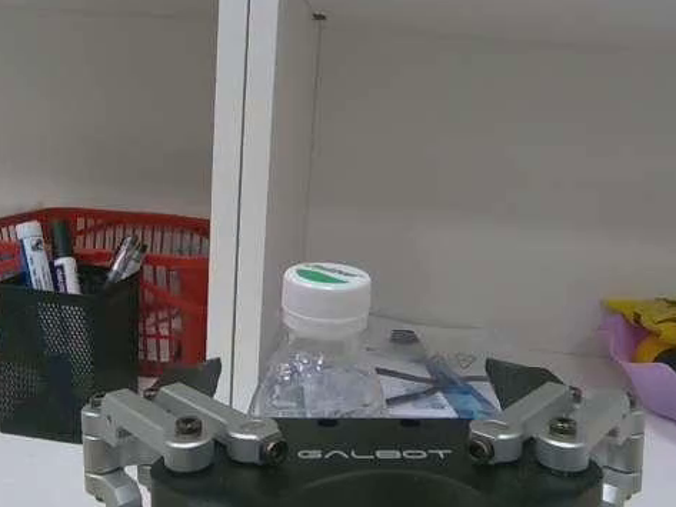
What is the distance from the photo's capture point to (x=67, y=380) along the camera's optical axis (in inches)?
14.78

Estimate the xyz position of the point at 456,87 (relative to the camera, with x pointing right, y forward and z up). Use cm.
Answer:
(12.2, 57.3, 17.0)

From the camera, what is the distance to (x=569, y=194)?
23.22 inches

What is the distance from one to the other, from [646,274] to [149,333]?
0.509 meters

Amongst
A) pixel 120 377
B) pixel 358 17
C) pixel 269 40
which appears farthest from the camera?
pixel 358 17

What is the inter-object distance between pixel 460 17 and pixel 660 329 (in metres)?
0.329

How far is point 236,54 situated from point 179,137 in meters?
0.274

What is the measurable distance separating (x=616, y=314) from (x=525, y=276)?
0.098 m

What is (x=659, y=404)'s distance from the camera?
1.587 feet

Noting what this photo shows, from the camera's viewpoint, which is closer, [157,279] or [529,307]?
[157,279]

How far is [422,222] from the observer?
60.8 centimetres

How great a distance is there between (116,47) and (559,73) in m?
0.460

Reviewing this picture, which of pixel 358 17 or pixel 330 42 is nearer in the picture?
pixel 358 17

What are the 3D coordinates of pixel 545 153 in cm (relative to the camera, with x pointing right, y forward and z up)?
(21.5, 58.2, 10.4)

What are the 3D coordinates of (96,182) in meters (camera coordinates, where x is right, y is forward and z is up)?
(-0.270, 0.619, 0.080)

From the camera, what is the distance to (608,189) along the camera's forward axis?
58.6cm

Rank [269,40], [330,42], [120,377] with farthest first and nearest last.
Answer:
1. [330,42]
2. [120,377]
3. [269,40]

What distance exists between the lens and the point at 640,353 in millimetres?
533

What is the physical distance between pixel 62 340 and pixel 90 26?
1.229 feet

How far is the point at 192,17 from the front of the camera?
569 mm

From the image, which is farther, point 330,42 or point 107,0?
point 330,42

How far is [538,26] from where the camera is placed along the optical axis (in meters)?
0.474

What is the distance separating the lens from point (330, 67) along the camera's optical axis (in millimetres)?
578
